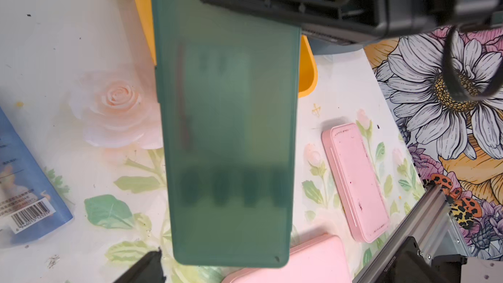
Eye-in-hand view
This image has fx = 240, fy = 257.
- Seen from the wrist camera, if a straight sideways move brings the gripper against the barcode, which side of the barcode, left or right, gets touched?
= right
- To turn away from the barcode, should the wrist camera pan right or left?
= right
